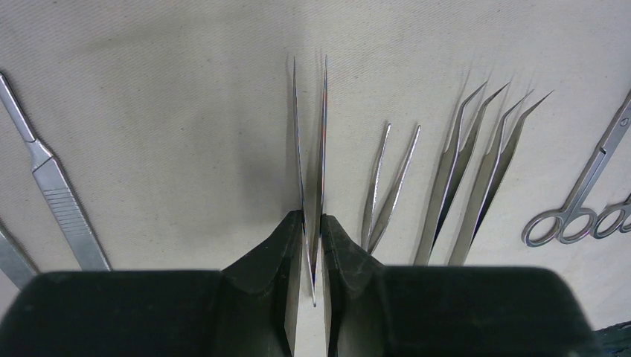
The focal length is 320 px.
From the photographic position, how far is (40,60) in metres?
0.096

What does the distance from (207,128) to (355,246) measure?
6.9 cm

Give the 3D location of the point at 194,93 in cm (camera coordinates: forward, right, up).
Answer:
(11.2, -4.2, 3.1)

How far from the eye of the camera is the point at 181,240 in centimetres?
14.3

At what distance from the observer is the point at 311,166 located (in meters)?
0.139

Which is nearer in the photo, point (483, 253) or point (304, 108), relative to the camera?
point (304, 108)

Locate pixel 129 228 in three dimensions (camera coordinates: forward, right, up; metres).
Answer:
(0.134, -0.078, -0.020)

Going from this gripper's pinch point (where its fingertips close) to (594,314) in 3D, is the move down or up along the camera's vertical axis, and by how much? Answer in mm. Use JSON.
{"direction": "down", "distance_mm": 110}

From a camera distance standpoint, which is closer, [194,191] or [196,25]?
[196,25]

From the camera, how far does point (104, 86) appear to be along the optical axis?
10.4cm

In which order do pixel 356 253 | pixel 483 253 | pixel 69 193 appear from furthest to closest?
pixel 483 253 → pixel 69 193 → pixel 356 253

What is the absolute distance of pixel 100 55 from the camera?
9.9 centimetres

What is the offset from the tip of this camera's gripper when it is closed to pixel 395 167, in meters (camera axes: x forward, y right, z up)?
(0.001, 0.040, 0.024)

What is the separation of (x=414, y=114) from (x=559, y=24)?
2.74 inches

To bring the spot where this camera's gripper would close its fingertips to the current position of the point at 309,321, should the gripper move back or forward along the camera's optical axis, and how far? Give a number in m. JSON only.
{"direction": "forward", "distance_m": 0.049}

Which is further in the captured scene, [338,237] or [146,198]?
[146,198]

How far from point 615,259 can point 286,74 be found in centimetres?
30.0

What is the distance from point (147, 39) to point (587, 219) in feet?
0.886

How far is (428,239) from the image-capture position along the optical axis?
182mm

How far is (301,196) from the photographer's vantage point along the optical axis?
0.147 m

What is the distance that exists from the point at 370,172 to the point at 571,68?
0.103 metres

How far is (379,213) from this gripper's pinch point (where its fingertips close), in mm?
38

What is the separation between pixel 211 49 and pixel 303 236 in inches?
3.70

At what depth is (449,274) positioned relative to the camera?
0.110 ft

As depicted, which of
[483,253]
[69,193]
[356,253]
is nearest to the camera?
[356,253]

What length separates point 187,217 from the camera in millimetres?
138

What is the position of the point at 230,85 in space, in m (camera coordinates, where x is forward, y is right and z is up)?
(0.113, -0.030, 0.034)
